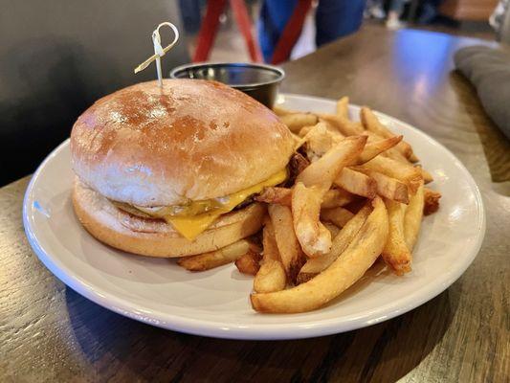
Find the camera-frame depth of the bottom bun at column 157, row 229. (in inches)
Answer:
15 inches.
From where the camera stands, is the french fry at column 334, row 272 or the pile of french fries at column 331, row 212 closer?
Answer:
The french fry.
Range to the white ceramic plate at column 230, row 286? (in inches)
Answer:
15 inches.
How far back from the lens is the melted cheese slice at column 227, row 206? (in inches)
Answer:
15 inches.
